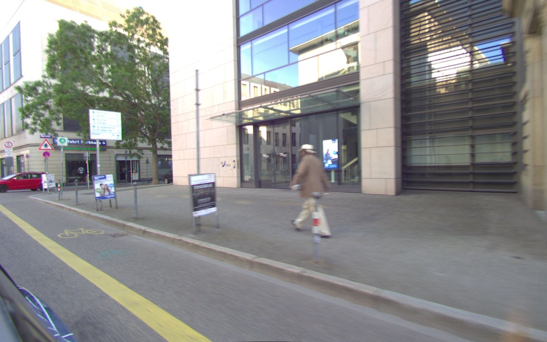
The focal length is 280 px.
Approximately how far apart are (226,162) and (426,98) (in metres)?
10.2

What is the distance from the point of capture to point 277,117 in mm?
13824

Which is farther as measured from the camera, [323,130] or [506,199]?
[323,130]

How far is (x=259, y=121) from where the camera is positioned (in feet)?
46.7

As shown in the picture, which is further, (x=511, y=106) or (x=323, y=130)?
(x=323, y=130)

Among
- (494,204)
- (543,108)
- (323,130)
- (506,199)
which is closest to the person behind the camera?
(543,108)

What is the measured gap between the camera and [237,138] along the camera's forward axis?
15.5 metres

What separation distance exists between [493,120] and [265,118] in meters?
8.85

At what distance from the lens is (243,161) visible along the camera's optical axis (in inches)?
622

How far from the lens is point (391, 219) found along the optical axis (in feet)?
21.7

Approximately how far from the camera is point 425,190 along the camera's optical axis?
10.2 metres

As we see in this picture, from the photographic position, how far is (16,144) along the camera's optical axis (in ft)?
101

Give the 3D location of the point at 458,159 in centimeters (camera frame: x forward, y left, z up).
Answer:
(966, -645, 35)

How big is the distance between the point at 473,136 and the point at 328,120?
22.9 metres

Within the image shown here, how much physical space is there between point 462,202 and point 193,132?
14773mm

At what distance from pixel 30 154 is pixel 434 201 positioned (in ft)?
113

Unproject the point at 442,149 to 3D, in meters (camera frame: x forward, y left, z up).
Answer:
(10.14, -6.18, 0.71)

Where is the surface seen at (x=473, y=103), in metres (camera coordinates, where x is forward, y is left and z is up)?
(9.25, -6.66, 2.10)

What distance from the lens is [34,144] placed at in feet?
91.0

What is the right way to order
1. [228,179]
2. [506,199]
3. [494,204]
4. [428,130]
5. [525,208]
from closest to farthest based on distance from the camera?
[525,208]
[494,204]
[506,199]
[428,130]
[228,179]

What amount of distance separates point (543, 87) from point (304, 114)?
24.8 feet

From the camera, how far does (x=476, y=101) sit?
9203 mm

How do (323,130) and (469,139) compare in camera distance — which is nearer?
(469,139)
